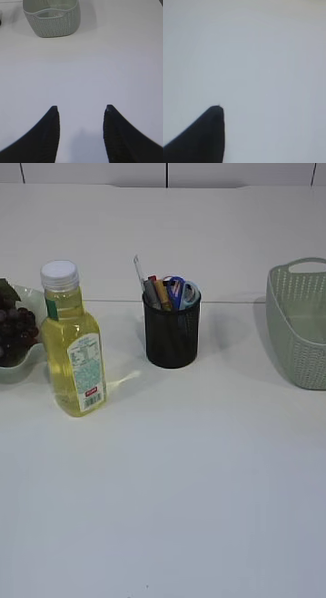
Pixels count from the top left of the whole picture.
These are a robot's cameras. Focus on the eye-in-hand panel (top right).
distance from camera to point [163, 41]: 17.9 inches.
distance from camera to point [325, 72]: 15.9 inches.
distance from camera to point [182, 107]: 15.4 inches.
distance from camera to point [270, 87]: 15.6 inches.
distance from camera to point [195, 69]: 16.6 inches.
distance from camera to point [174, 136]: 14.6 inches.
